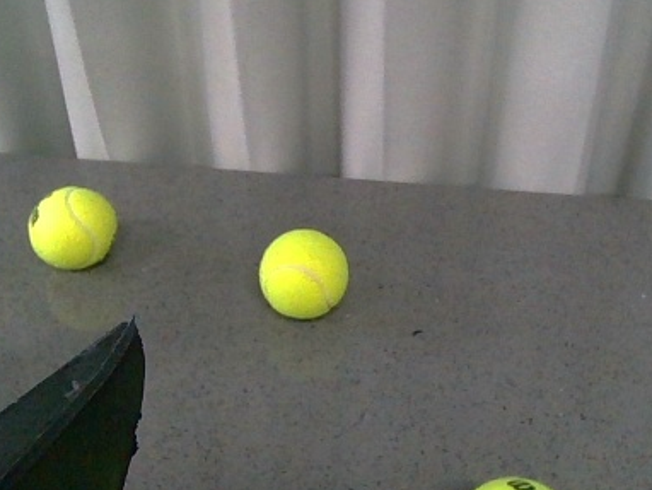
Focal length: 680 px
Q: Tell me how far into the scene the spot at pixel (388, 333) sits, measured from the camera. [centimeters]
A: 51.3 cm
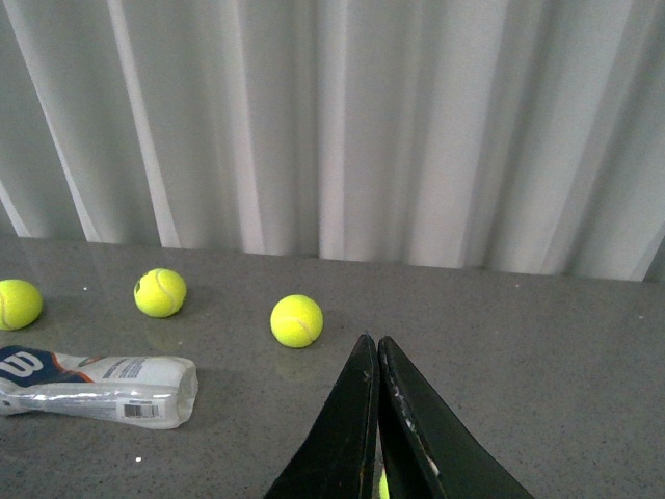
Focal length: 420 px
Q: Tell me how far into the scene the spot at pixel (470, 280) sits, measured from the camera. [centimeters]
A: 68.4 cm
